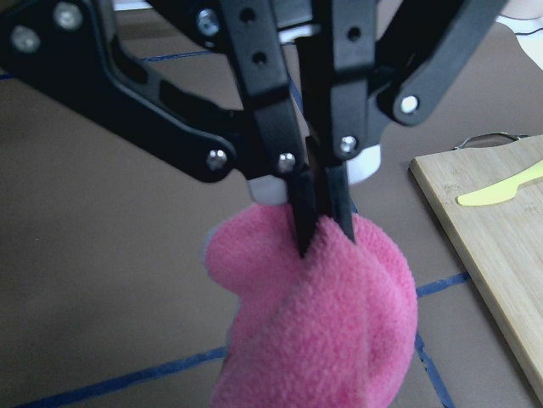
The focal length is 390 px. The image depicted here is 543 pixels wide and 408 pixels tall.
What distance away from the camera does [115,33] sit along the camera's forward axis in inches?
4.51

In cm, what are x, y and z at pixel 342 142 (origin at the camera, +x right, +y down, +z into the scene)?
(2.4, -2.1, 13.4)

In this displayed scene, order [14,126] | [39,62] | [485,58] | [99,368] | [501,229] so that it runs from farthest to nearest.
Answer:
1. [485,58]
2. [14,126]
3. [501,229]
4. [99,368]
5. [39,62]

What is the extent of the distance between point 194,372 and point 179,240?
12.6 centimetres

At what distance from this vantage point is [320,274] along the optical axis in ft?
0.454

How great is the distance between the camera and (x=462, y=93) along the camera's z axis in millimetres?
556

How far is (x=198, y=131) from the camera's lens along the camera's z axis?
12.3 centimetres

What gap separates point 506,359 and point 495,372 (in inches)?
0.71

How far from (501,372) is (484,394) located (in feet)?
0.095

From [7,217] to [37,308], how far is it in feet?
0.352

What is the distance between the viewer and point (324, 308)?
5.24 inches

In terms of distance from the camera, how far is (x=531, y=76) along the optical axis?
59.1 centimetres

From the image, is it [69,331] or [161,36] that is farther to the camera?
[161,36]

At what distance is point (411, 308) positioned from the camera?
0.158 m

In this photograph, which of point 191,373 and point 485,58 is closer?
point 191,373

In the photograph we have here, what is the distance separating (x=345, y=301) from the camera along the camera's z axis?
135 mm

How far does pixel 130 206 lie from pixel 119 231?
0.098 feet

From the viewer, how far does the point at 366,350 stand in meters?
0.134

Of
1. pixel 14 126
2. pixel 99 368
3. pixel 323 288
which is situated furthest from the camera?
pixel 14 126

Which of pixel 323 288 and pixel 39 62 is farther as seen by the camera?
pixel 323 288

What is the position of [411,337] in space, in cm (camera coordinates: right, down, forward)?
(5.5, 5.3, 15.6)

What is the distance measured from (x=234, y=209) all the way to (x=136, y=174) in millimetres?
117

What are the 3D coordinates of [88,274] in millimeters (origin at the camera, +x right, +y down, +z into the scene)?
(-172, 67, 367)
